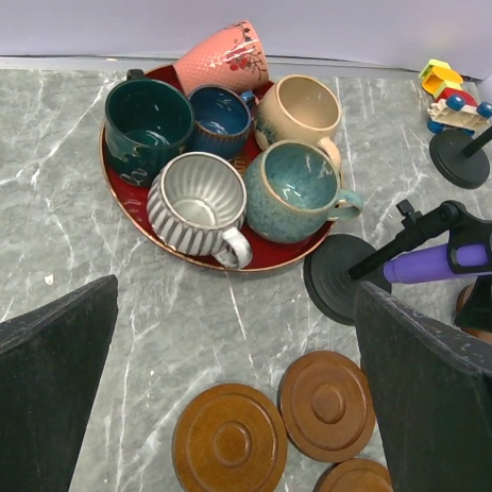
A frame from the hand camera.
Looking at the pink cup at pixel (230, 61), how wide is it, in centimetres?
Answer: 6.9
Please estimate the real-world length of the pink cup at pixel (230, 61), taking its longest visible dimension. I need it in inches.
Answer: 4.1
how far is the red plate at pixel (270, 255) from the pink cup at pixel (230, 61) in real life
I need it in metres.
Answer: 0.234
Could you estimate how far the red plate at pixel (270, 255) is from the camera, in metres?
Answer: 0.481
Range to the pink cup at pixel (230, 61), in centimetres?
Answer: 48.9
